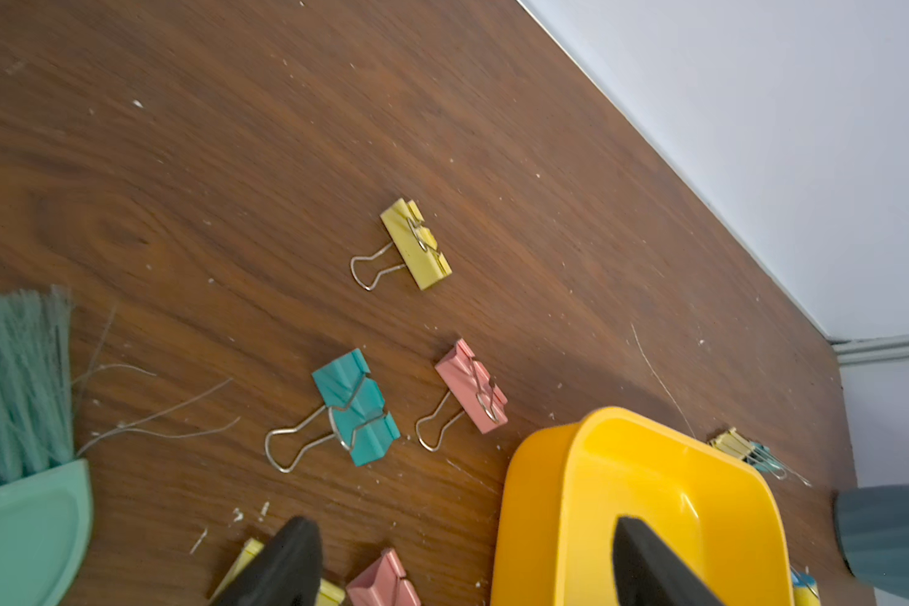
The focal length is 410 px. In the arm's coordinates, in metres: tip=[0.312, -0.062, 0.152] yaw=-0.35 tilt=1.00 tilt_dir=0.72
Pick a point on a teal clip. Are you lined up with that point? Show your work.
Teal clip: pixel (358, 408)
Where the gripper would land if lowered straight down: (291, 488)
Offset right in the picture ≈ 0.024 m
Offset up in the picture ≈ 0.034 m
Picture right, in the arm's axes = (cos(yaw), sin(yaw)) = (cos(-0.35), sin(-0.35)) = (0.939, -0.343)
Picture up, in the arm's axes = (-sin(yaw), cos(yaw)) = (0.343, 0.939)
Move = offset right × picture right + offset up × picture up = 0.024 × (0.939, -0.343) + 0.034 × (0.343, 0.939) = (0.034, 0.024) m
Target = tip + move = (0.312, -0.062) + (0.034, 0.024) = (0.346, -0.038) m
Distance to move = √(0.034² + 0.024²) = 0.042 m
Lined up (within 0.02 m)? 0.042 ≥ 0.02, so no
